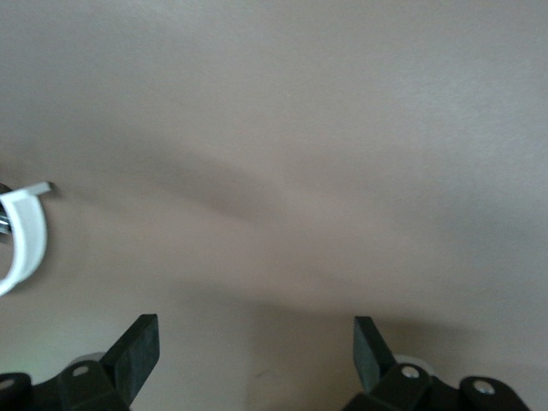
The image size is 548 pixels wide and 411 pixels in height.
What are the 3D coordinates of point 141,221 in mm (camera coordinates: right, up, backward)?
(-117, -11, -287)

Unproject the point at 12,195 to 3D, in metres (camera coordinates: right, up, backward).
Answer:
(-0.210, 0.011, -0.262)

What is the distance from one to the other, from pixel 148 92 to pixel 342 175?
16.0 centimetres

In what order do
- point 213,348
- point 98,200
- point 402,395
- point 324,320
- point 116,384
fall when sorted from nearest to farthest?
point 402,395
point 116,384
point 98,200
point 324,320
point 213,348

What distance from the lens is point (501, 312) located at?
11.53 inches

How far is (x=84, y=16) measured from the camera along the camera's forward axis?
233mm

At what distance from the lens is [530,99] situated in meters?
0.231

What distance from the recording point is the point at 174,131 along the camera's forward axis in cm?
25.7

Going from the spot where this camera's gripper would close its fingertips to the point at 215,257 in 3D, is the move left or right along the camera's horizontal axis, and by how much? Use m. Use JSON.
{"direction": "left", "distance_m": 0.044}

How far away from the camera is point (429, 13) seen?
21.7cm

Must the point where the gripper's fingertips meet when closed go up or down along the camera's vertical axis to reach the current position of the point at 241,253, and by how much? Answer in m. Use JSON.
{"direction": "up", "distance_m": 0.023}

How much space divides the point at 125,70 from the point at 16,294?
0.250 meters

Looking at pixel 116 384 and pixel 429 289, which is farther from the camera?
pixel 429 289

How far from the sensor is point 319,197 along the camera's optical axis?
0.268m

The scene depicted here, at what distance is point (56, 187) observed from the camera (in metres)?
0.281

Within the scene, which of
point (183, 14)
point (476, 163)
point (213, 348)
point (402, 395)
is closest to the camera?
point (402, 395)

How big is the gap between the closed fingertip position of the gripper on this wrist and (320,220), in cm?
13.1

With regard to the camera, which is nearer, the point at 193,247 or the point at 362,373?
the point at 362,373

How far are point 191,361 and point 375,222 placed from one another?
9.19 inches

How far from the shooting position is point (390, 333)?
309 mm

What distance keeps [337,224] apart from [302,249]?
37 mm

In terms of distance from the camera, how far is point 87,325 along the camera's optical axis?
0.333 metres

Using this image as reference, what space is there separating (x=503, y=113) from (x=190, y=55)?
22.8 cm

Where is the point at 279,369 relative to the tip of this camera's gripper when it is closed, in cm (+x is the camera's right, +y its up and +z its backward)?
(1.3, -10.0, -17.0)

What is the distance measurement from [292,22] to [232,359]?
0.305 meters

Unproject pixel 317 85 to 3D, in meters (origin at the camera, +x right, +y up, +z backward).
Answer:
(0.029, 0.089, -0.238)

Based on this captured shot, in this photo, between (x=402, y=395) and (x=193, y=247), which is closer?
(x=402, y=395)
